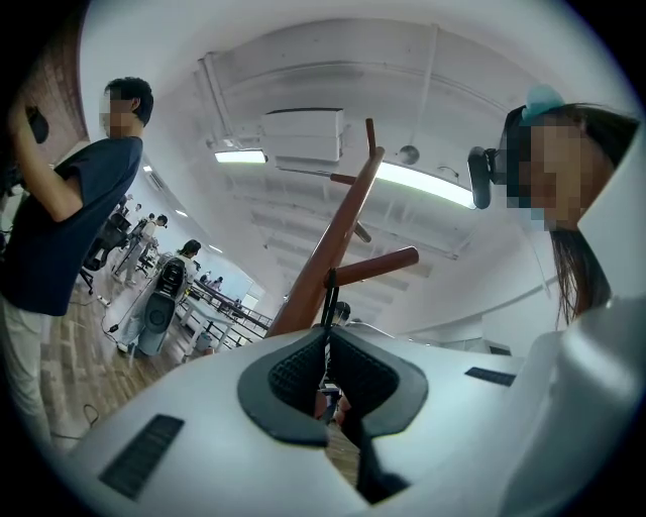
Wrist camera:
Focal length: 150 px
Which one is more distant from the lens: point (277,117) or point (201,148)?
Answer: Farther: point (201,148)
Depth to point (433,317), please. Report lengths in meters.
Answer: Roughly 2.76 metres from the viewpoint.
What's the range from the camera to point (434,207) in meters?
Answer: 1.98 metres.
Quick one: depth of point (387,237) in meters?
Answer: That's 2.94 metres.
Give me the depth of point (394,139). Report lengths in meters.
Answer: Depth: 1.45 metres.
